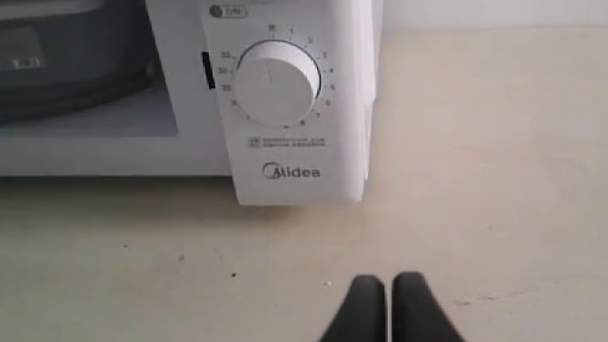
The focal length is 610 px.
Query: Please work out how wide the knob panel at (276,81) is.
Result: Approximately 44 millimeters
